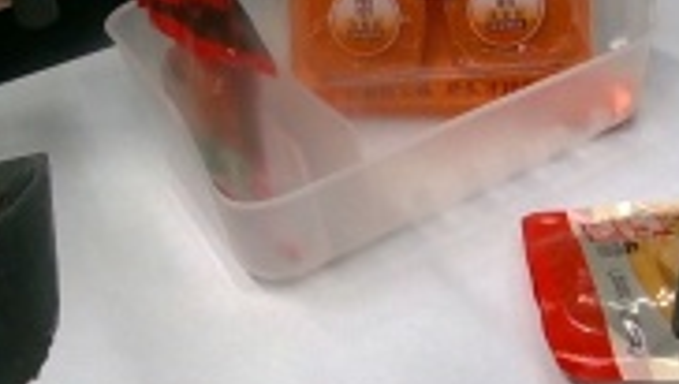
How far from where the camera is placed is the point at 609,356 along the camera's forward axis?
28.4 centimetres

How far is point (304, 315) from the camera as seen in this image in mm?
335

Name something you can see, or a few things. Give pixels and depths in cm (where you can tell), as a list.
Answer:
- clear tub (374, 169)
- pouch (617, 288): 29.9 cm
- packet (199, 5): 31.3 cm

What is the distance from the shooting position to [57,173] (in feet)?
1.474

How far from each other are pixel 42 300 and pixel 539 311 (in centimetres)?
24.4

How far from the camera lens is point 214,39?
312 millimetres

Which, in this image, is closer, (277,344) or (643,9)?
(277,344)

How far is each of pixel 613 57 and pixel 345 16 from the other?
128 mm

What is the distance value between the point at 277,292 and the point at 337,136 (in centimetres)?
7.2

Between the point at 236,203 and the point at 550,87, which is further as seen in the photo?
the point at 550,87

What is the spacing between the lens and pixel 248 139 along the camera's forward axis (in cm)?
32.6

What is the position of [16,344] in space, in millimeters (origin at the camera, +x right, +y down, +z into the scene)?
(-33, 16, 82)

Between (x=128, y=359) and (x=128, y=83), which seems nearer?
(x=128, y=359)

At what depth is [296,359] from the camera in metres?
0.316

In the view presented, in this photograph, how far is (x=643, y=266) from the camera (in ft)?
1.001

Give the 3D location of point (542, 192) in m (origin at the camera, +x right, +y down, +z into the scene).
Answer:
(0.091, 0.000, 0.375)

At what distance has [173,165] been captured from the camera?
422 mm

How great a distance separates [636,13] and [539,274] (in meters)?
0.150
